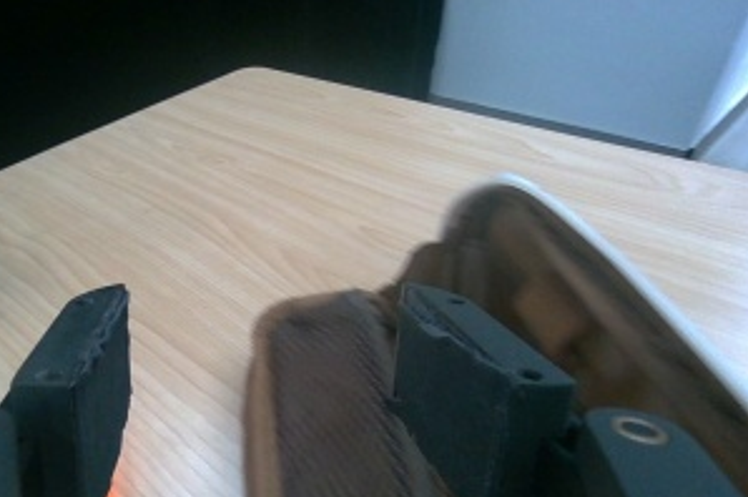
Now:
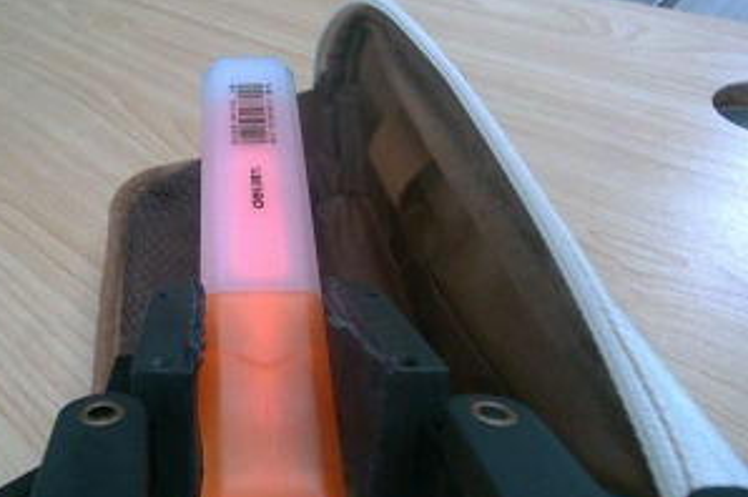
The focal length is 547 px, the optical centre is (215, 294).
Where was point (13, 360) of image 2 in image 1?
[151, 467]
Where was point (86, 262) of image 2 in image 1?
[215, 379]
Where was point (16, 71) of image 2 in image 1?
[130, 197]
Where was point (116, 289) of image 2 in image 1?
[269, 410]
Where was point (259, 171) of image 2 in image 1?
hidden
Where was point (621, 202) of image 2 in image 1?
[723, 349]
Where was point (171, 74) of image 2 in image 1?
[273, 207]
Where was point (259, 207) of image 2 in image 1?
hidden
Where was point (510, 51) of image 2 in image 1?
[587, 201]
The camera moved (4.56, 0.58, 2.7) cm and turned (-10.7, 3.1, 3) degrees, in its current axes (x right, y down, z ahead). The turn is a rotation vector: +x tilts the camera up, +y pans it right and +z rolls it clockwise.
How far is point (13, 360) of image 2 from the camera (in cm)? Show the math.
Match in image 1: (151, 467)
Lens distortion: small
Corrected for the turn = (151, 467) rotated by (10.7, -3.1, -3) degrees = (130, 364)
Disparity in x = 130 - 13 = 117 px
Pixels from centre = 130 - 215 = -85 px
Depth = (focal length * move right - pixels from centre * move ahead) / disparity = (547 * 4.56 - (-85) * 2.7) / 117 = (2494.32 - (-229.5)) / 117 = 2723.82 / 117 = 23.3 cm
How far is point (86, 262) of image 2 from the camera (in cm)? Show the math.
Match in image 1: (215, 379)
Lens distortion: small
Corrected for the turn = (215, 379) rotated by (10.7, -3.1, -3) degrees = (187, 277)
Disparity in x = 187 - 86 = 101 px
Pixels from centre = 187 - 215 = -28 px
Depth = (focal length * move right - pixels from centre * move ahead) / disparity = (547 * 4.56 - (-28) * 2.7) / 101 = (2494.32 - (-75.6)) / 101 = 2569.92 / 101 = 25.4 cm
